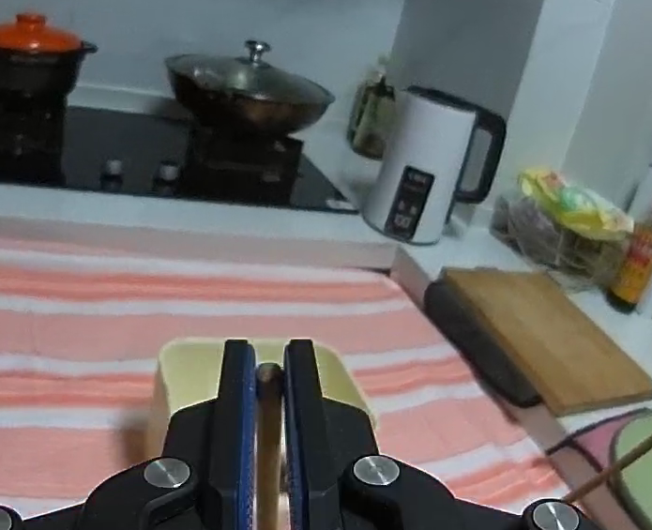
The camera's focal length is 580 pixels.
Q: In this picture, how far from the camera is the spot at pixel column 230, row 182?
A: 98.4 cm
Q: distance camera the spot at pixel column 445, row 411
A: 67.5 cm
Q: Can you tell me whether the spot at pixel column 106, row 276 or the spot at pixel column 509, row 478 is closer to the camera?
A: the spot at pixel column 509, row 478
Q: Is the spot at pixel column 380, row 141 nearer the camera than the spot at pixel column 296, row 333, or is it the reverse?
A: the spot at pixel column 296, row 333
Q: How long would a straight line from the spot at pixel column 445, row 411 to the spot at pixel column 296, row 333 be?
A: 21.4 cm
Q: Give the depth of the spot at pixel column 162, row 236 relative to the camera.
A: 77.8 cm
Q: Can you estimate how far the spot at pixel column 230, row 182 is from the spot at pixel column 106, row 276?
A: 33.7 cm
